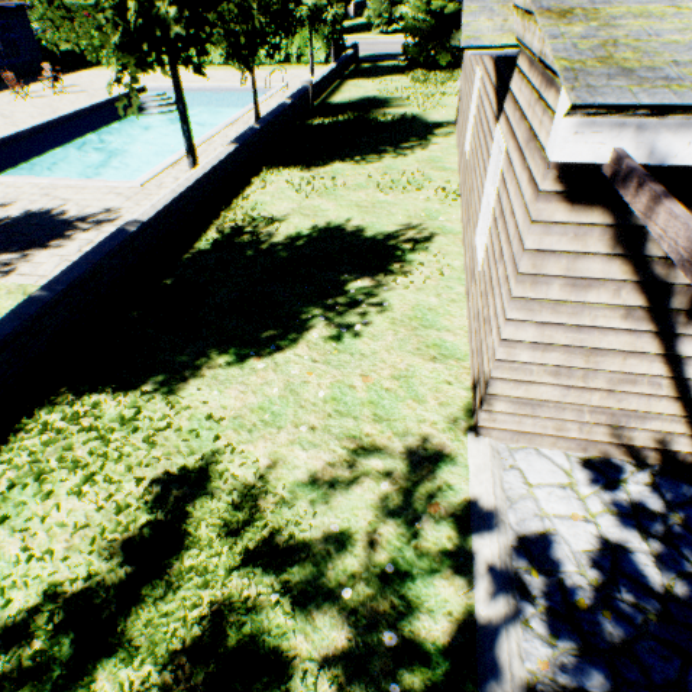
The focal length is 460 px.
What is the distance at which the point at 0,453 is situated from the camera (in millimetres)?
5041

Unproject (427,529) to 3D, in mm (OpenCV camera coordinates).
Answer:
(764, 1738, 4403)

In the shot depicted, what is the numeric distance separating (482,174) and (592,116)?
4418mm

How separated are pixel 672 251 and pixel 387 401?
3.86 m

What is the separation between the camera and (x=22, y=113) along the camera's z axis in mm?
19506

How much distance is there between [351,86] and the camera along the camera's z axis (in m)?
23.0

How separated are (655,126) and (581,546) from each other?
135 inches

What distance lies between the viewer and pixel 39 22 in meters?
45.7

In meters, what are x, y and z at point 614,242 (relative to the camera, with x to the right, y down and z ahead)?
(2.06, -0.79, 3.71)

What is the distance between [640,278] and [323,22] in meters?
23.6

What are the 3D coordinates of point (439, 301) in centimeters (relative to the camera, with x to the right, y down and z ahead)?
(148, -70, 754)

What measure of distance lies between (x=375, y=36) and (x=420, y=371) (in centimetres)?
4435

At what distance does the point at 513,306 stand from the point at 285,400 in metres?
2.91

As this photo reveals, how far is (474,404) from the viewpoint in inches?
218

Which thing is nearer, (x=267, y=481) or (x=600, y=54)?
(x=600, y=54)

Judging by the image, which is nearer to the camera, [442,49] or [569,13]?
[569,13]

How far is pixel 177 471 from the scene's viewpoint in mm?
4885

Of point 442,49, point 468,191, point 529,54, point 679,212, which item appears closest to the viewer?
point 679,212

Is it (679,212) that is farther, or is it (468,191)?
(468,191)

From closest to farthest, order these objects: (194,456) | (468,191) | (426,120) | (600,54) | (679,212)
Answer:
(679,212) → (600,54) → (194,456) → (468,191) → (426,120)

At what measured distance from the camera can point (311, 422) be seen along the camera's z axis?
5467mm

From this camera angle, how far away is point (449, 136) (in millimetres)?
15337

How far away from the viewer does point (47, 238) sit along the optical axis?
376 inches
